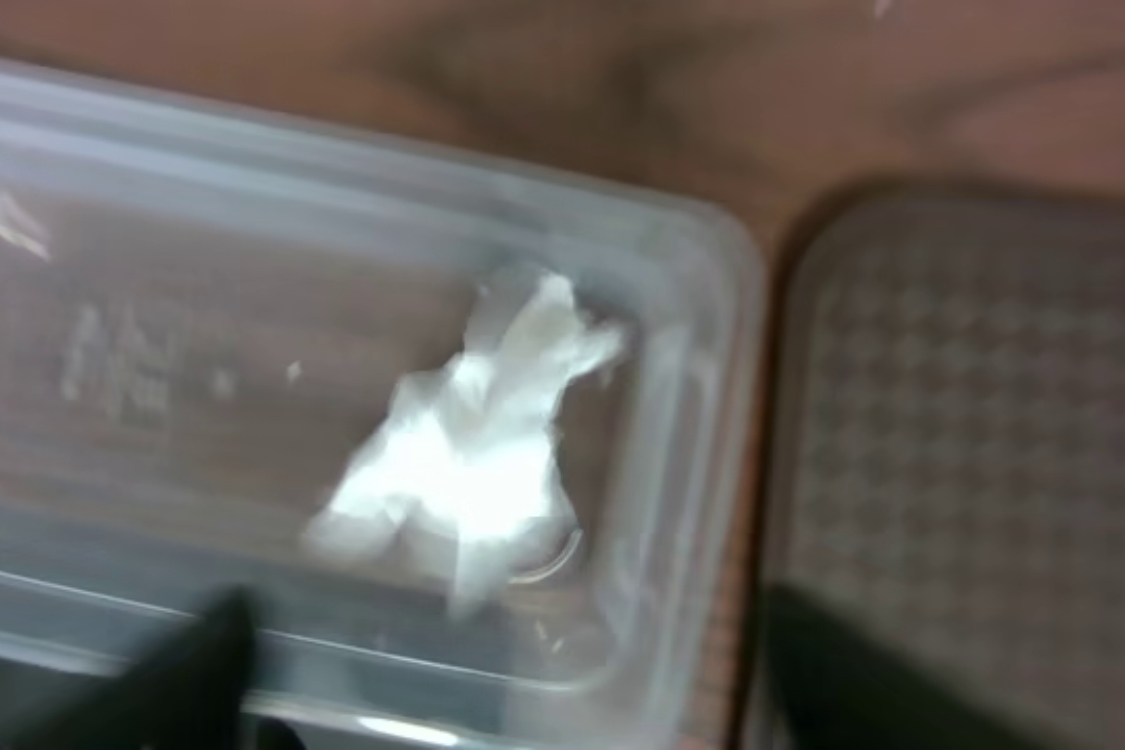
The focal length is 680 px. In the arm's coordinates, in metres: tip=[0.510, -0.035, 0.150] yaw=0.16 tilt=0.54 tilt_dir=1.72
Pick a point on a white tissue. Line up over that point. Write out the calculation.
White tissue: at (453, 482)
Spot straight below the gripper: (504, 500)
Error right in the picture ≈ -0.019 m
Error up in the picture ≈ 0.007 m
Picture right, in the arm's axes = (cos(yaw), sin(yaw)) = (cos(0.16), sin(0.16)) = (0.987, 0.159)
Picture up, in the arm's axes = (-sin(yaw), cos(yaw)) = (-0.159, 0.987)
Move = error right × picture right + error up × picture up = -0.019 × (0.987, 0.159) + 0.007 × (-0.159, 0.987) = (-0.020, 0.004) m
Goal = tip + move = (0.510, -0.035) + (-0.020, 0.004) = (0.490, -0.031) m
Distance to move = √((-0.020)² + 0.004²) = 0.02040 m
Lined up before the move (within 0.02 m)? 0.02040 ≥ 0.02, so no
